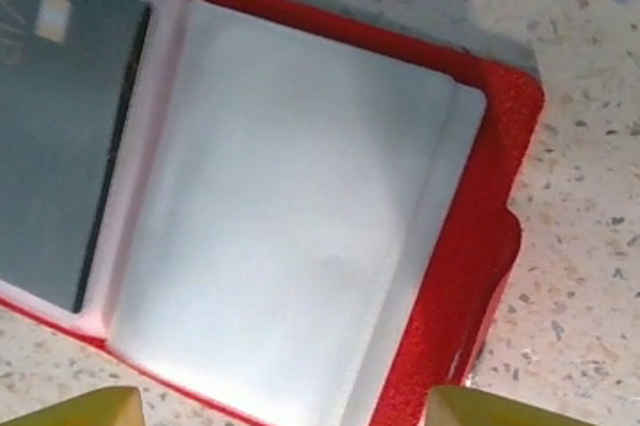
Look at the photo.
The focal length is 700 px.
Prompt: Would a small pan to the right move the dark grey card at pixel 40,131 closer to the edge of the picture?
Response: Yes.

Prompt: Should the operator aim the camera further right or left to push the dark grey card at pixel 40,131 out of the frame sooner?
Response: Right.

